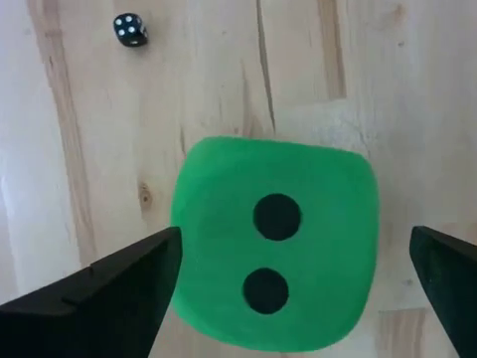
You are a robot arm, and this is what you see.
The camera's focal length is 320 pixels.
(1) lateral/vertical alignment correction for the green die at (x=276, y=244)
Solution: 7 mm to the left, then 4 mm down
